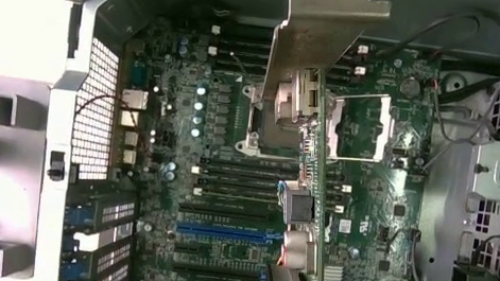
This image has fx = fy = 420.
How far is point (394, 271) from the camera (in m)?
0.428
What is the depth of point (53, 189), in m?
0.272
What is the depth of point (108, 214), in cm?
34.3
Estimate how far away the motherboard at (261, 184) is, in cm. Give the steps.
Real size ≈ 29.3 cm
Endpoints: (131, 178), (421, 193)
Apparent size = sqrt((421 - 131)^2 + (193 - 178)^2) = 290 px
Distance = focal length * real size / apparent size = 420 * 29.3 / 290 = 42.4 cm
